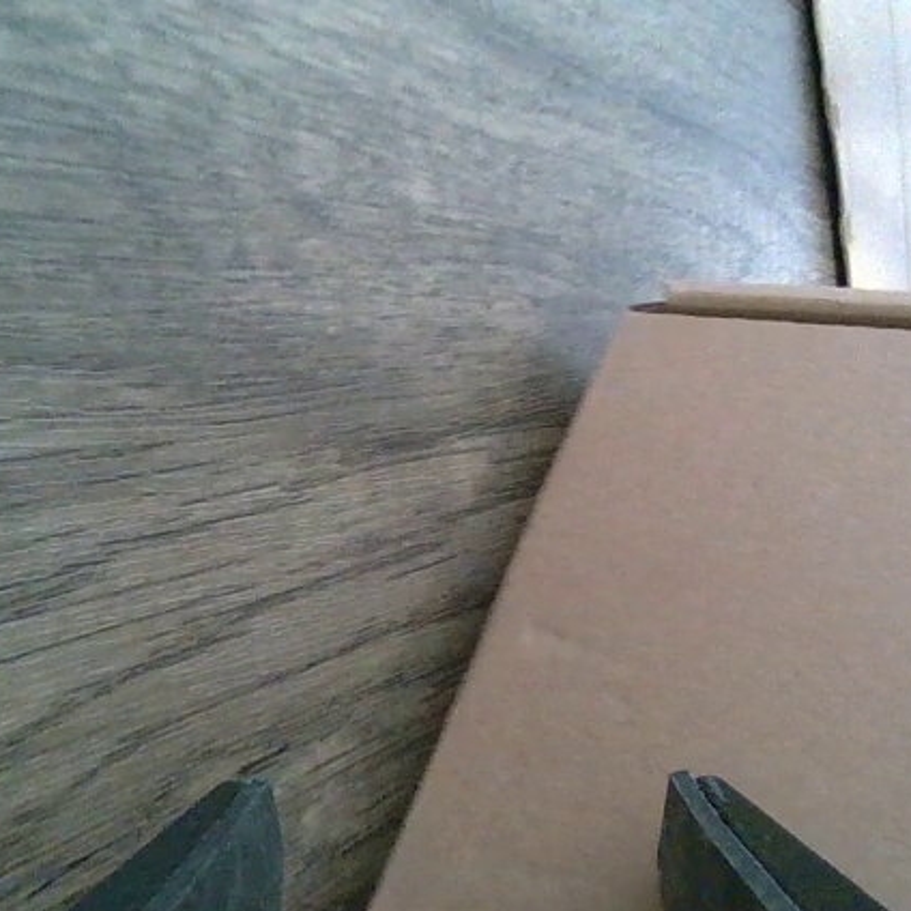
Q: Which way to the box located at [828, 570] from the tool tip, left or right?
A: Right.
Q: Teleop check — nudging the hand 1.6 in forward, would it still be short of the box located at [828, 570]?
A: No.
